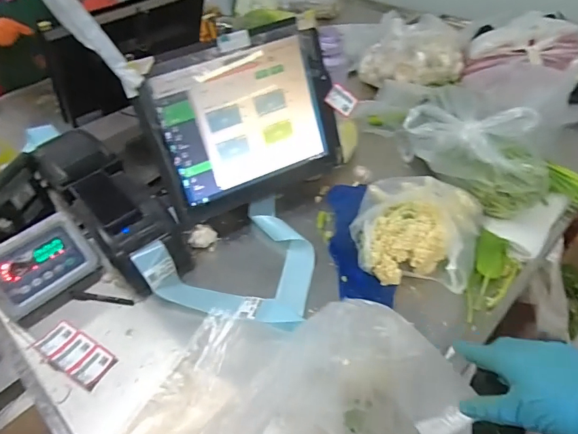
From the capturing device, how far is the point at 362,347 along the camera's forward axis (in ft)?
1.933

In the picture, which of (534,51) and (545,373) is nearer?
(545,373)

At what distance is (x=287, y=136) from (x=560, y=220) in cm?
62.2

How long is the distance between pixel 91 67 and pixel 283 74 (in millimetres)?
545

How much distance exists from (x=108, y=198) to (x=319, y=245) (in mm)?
455

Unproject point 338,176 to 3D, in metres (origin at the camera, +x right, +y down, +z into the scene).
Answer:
(0.129, -0.104, 1.127)

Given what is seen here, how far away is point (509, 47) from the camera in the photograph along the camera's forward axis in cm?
117.4

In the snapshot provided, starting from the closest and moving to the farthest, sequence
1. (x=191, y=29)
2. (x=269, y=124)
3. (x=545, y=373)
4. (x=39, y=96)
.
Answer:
1. (x=545, y=373)
2. (x=269, y=124)
3. (x=191, y=29)
4. (x=39, y=96)

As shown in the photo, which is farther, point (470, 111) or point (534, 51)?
point (534, 51)

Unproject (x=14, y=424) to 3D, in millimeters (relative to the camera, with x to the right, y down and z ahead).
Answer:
(-595, 449, 947)

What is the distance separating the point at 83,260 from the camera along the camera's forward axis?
918mm

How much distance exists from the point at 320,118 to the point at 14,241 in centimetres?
67.7

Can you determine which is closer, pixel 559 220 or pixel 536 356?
pixel 536 356

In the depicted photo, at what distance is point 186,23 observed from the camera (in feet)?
3.570

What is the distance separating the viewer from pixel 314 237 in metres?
0.985

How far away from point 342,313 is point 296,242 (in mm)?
370

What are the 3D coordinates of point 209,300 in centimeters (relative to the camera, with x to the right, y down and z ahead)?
(-15.5, 16.3, 85.5)

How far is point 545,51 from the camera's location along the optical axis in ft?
3.687

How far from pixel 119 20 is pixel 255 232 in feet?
1.797

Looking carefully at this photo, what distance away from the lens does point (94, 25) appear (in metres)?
0.773

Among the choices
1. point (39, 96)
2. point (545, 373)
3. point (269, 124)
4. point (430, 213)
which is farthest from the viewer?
point (39, 96)

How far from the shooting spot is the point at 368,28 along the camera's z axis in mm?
1719

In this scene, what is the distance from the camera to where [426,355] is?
562mm
